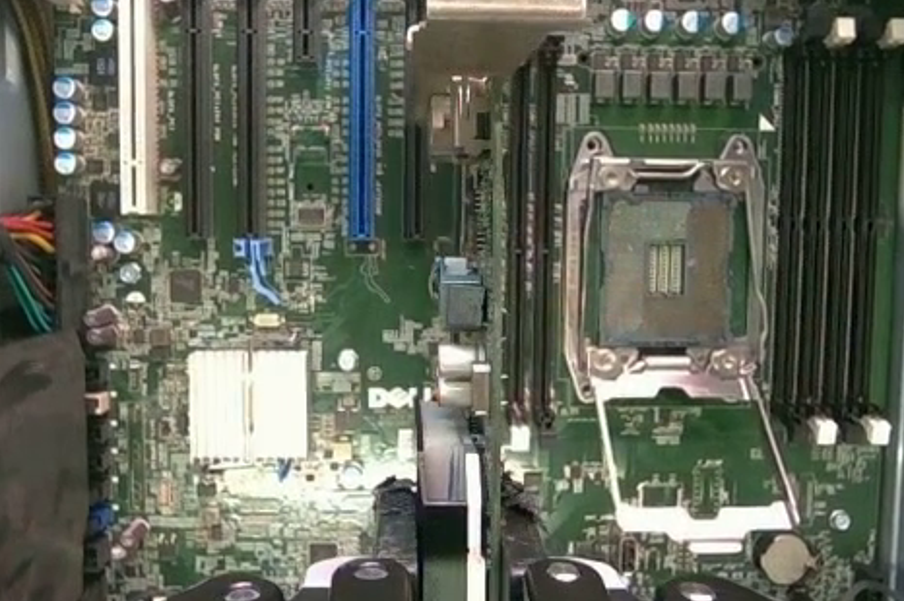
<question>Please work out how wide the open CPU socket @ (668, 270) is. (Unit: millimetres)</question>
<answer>75</answer>
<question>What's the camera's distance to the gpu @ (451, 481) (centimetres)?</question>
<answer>13.7</answer>
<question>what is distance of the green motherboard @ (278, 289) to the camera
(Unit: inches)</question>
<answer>11.4</answer>
